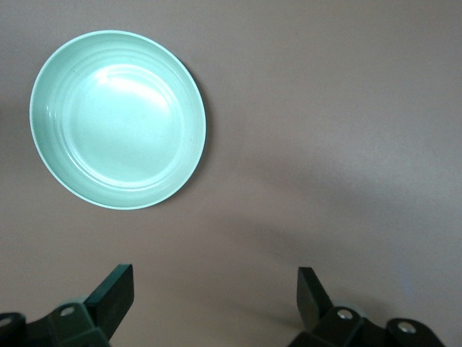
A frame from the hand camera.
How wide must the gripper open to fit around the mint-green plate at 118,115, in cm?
Roughly 19.6 cm
